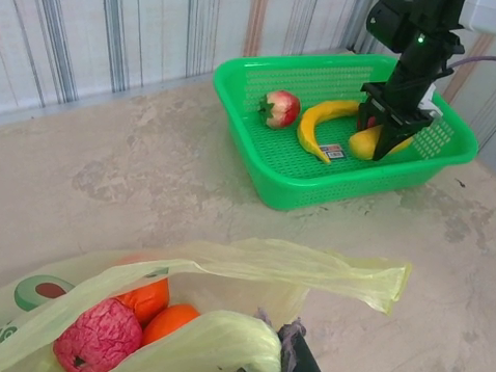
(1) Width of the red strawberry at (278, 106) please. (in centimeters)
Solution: 7 cm
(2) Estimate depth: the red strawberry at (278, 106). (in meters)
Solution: 0.64 m
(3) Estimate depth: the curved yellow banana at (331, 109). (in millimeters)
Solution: 699 mm
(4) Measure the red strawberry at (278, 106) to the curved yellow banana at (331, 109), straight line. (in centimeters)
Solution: 11 cm
